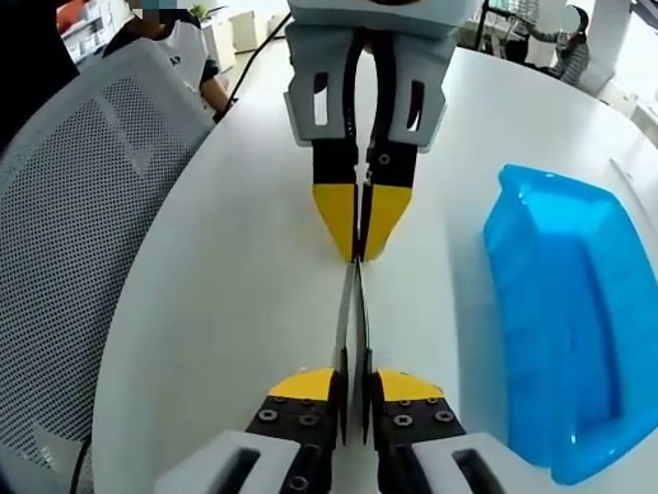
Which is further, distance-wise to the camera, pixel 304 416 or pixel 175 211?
pixel 175 211

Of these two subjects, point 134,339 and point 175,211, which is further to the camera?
point 175,211

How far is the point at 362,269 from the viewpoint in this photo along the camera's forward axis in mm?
155

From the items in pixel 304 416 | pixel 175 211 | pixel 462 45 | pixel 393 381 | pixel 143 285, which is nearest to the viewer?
pixel 304 416

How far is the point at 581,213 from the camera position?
0.132 meters

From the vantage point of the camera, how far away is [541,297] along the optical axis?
89mm

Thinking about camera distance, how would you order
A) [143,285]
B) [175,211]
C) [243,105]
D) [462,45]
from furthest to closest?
[462,45] > [243,105] > [175,211] > [143,285]

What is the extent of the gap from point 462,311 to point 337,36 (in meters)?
0.157

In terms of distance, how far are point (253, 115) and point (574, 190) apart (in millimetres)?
317

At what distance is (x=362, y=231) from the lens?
145mm

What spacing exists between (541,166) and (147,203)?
1.300ft

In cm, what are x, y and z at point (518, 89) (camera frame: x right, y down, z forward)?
(33.5, -29.3, 33.7)

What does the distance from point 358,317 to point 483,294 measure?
0.076 m

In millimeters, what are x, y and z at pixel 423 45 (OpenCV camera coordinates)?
(42, -97, 96)

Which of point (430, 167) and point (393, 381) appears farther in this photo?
point (430, 167)

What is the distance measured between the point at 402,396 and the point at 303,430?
3.8 cm

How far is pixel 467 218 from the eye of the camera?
0.563ft

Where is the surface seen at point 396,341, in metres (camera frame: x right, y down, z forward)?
(0.034, 0.049, 0.129)

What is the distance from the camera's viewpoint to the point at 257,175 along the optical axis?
0.693ft

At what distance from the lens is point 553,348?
0.075m

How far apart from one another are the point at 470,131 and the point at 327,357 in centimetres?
25.7

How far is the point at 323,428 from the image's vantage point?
0.209 feet

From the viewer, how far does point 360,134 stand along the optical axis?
0.773 ft
